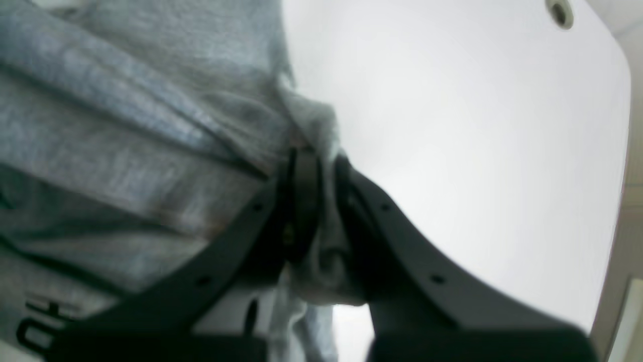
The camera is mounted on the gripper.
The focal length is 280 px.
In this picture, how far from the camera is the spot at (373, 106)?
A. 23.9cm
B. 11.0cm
A
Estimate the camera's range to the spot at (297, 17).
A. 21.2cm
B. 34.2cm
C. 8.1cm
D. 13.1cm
A
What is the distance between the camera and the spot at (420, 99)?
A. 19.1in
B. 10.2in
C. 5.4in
B
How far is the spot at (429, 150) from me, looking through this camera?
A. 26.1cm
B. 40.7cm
A
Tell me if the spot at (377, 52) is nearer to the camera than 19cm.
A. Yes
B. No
B
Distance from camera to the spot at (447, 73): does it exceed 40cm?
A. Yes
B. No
B
